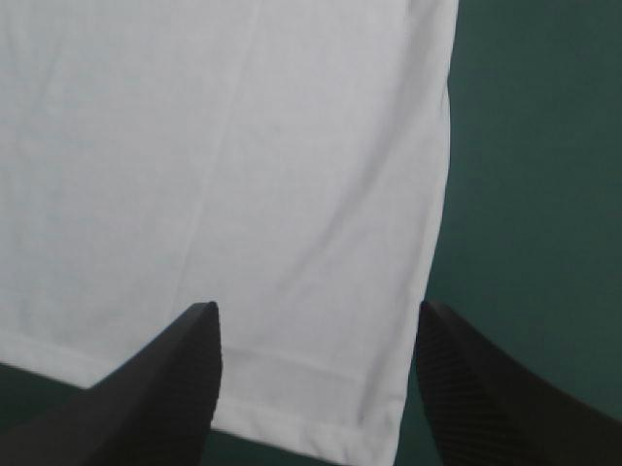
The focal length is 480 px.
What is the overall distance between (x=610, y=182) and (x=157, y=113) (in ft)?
0.983

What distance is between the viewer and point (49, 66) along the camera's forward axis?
36.0cm

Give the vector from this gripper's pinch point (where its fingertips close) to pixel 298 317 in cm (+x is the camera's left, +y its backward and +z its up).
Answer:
(0.9, -19.4, -3.9)

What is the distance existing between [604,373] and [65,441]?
0.310 meters

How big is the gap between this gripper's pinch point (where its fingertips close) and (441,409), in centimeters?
3.5

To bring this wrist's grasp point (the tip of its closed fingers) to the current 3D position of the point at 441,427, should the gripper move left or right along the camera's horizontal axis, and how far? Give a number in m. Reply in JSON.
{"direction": "right", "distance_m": 0.027}

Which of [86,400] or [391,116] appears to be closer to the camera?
[86,400]

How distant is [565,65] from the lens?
0.996ft

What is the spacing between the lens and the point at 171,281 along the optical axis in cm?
33.1

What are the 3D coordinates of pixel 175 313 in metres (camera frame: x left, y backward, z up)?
(0.092, -0.329, -0.070)

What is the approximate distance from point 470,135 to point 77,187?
275 mm

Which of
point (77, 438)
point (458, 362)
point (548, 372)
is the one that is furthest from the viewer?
point (548, 372)

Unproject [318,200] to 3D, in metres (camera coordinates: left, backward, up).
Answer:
(-0.006, -0.321, 0.007)

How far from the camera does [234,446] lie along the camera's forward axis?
0.316 m

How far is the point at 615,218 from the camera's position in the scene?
0.292 meters

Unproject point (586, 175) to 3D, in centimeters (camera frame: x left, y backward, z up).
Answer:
(-16.9, -29.6, 2.2)

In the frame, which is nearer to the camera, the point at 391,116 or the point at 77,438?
the point at 77,438

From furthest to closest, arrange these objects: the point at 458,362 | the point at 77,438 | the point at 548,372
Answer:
the point at 548,372
the point at 458,362
the point at 77,438

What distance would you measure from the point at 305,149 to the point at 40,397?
25.5 centimetres

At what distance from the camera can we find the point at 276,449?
312mm

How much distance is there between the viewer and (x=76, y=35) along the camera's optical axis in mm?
358

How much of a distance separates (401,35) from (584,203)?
15.7 centimetres

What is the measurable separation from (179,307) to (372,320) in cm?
13.1

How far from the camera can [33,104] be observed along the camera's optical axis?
0.359 m

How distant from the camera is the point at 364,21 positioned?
0.325m

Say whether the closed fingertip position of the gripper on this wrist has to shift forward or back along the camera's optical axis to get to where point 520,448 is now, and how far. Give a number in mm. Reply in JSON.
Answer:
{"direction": "back", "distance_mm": 56}

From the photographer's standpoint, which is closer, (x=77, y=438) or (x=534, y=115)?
(x=77, y=438)
